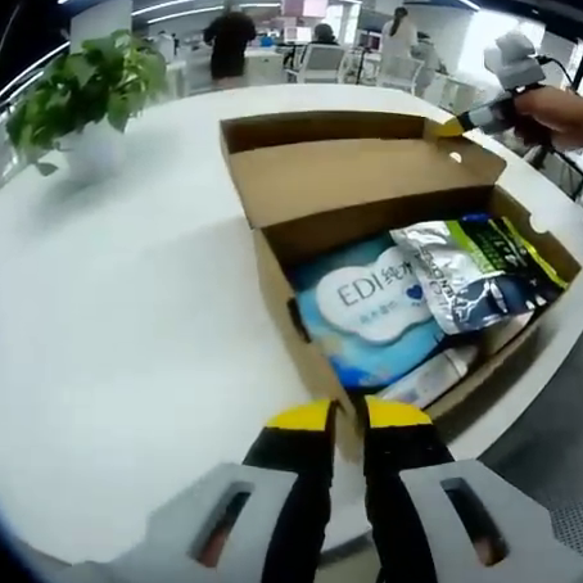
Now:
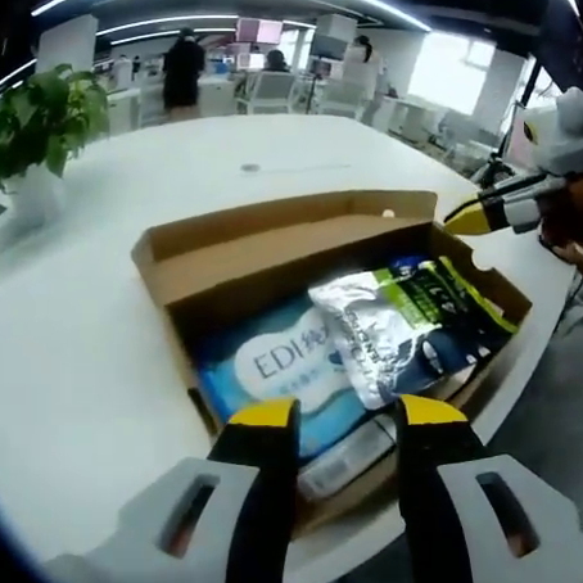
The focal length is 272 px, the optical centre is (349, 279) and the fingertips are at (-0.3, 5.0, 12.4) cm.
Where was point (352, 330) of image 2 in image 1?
[429, 267]
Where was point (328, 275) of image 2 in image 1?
[405, 220]
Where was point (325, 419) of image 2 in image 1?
[399, 349]
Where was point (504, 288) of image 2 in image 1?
[557, 249]
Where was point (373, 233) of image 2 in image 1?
[445, 186]
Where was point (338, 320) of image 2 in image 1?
[416, 257]
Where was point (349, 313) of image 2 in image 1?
[426, 253]
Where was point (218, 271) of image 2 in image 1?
[310, 200]
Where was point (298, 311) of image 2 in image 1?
[379, 248]
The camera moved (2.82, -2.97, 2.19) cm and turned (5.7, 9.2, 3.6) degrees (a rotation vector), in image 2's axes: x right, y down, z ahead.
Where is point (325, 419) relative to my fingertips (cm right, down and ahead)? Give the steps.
Match in image 1: (399, 349)
Lens distortion: too large to triangulate
Depth ≈ 17.8 cm
Right of the camera ≈ -1.7 cm
Down from the camera ≈ 10.1 cm
Offset = (right, down, depth) - fingertips = (-1.7, 10.1, 17.8) - (-0.3, 5.0, 12.4) = (-1.4, 5.1, 5.4) cm
Would the fingertips close on that exact spot? no
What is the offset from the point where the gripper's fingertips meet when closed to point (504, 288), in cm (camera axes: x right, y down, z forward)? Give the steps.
Match in image 1: (557, 249)
Lens distortion: too large to triangulate
Depth ≈ 26.0 cm
Right of the camera ≈ 16.8 cm
Down from the camera ≈ 0.9 cm
Offset = (right, down, depth) - fingertips = (16.8, 0.9, 26.0) - (-0.3, 5.0, 12.4) = (17.1, -4.1, 13.6) cm
Would the fingertips close on that exact spot? no
